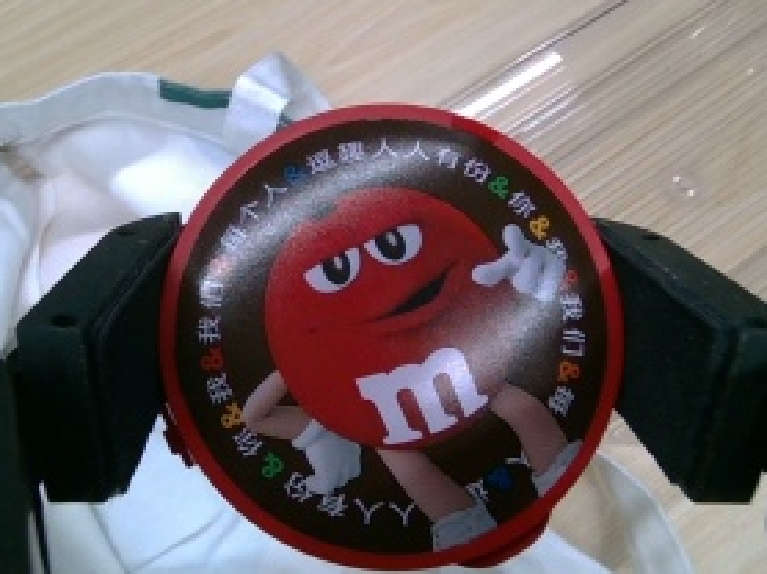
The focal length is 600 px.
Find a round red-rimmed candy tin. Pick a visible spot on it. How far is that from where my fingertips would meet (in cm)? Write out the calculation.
Where the fingertips would meet: pixel (395, 267), depth ≈ 11.2 cm
Round red-rimmed candy tin: pixel (393, 327), depth ≈ 7.5 cm
Ahead = object depth - fingertip depth = 7.5 - 11.2 = -3.7 cm
Right of the fingertips ≈ -0.4 cm
Down from the fingertips ≈ 0.7 cm
Straight-line distance = sqrt(ahead^2 + right^2 + down^2) = sqrt((-3.7)^2 + (-0.4)^2 + 0.7^2) = 3.8 cm
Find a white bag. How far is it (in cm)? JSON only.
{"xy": [81, 161], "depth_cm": 29.9}
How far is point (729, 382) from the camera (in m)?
0.07
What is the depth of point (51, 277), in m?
0.29
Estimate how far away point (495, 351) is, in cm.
7.5
